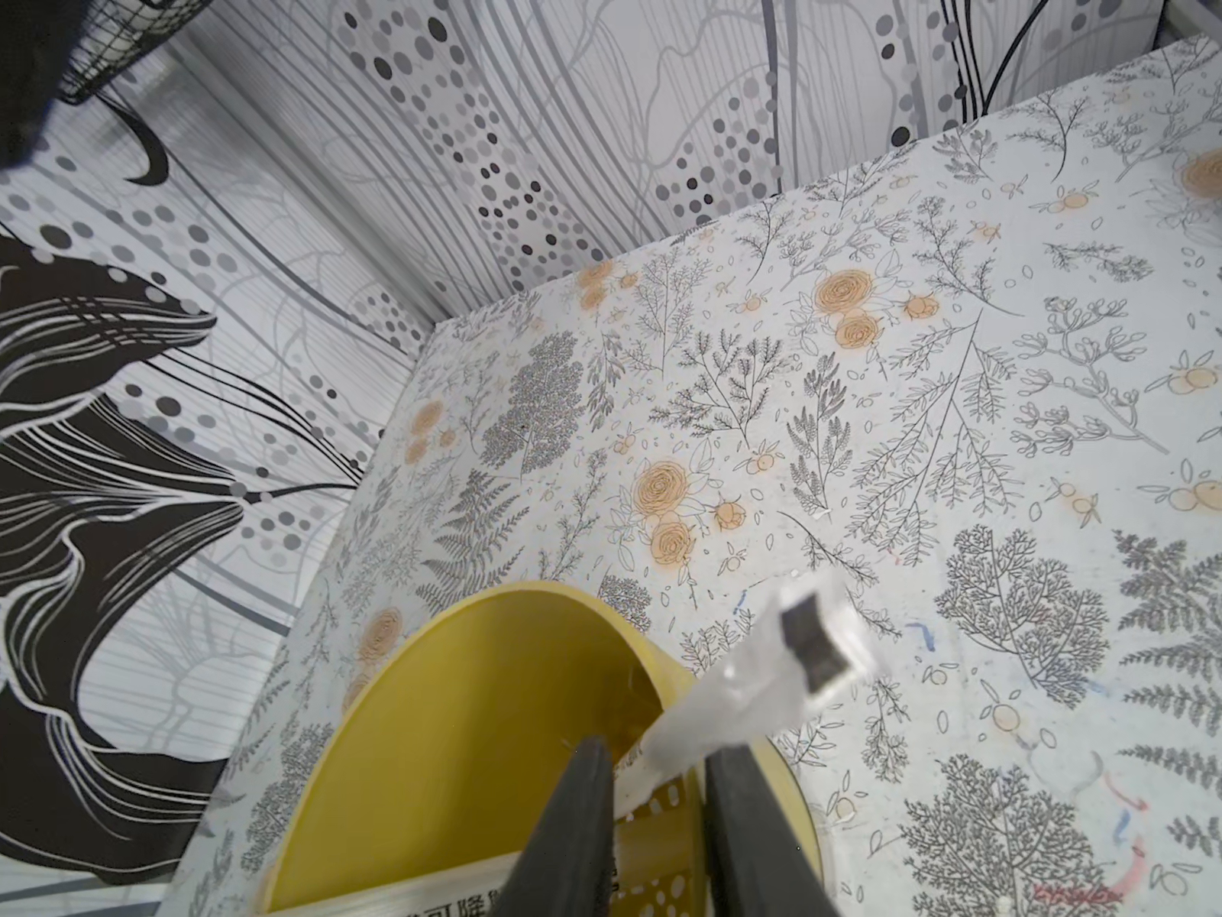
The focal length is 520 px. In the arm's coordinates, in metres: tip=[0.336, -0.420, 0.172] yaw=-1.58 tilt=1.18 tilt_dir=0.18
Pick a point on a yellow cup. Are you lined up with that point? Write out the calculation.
Yellow cup: at (477, 679)
Spot straight below the gripper: (823, 833)
Offset right in the picture: about -0.071 m
Offset up in the picture: about 0.028 m
Picture right, in the arm's axes = (cos(yaw), sin(yaw)) = (cos(-1.58), sin(-1.58)) = (-0.009, -1.000)
Picture up, in the arm's axes = (-sin(yaw), cos(yaw)) = (1.000, -0.009)
Move = offset right * picture right + offset up * picture up = -0.071 * (-0.009, -1.000) + 0.028 * (1.000, -0.009) = (0.029, 0.071) m
Goal = tip + move = (0.336, -0.420) + (0.029, 0.071) = (0.365, -0.349) m
Distance to move = sqrt(0.029^2 + 0.071^2) = 0.077 m
Lined up (within 0.02 m)? 0.077 >= 0.02, so no
